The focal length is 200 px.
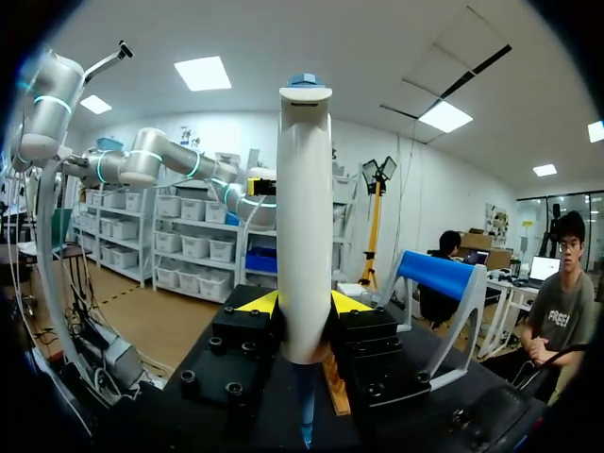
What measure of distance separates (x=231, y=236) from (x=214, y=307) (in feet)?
2.99

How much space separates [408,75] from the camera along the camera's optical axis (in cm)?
139.4

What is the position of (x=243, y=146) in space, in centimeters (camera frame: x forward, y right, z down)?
(251.9, -85.3, -101.4)

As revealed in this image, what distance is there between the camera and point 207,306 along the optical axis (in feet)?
6.29

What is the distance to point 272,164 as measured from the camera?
8.362 feet

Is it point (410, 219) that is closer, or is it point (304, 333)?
point (304, 333)

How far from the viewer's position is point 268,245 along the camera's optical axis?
255.0 centimetres

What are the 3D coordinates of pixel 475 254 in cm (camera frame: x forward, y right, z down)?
(160.6, 189.0, 37.8)

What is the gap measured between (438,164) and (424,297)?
7.948ft

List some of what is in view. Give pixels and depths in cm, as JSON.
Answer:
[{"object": "pipette", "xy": [305, 237], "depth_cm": 7.7}]

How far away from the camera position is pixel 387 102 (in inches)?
77.85

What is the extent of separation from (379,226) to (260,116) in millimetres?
2305

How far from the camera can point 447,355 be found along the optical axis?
1.094 feet

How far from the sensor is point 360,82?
5.649 ft

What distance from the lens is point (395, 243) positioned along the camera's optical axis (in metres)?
2.68

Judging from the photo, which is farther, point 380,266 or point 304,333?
point 380,266

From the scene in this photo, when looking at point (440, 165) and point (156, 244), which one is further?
point (440, 165)

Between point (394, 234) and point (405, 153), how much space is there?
50.83 inches
